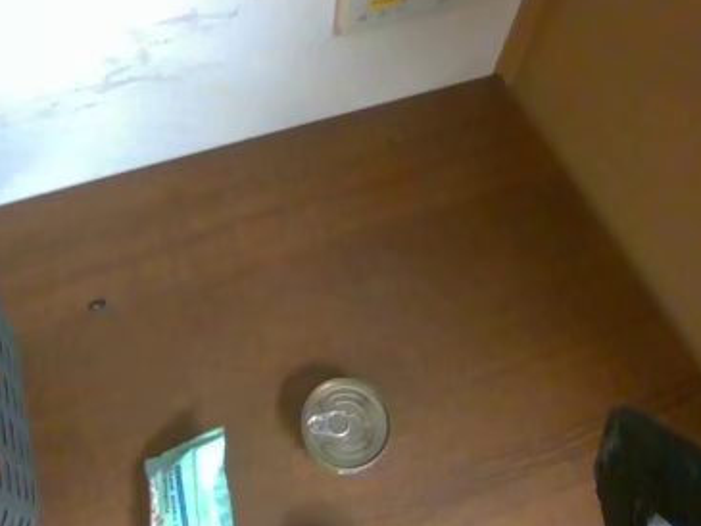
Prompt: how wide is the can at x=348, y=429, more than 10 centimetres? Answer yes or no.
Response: no

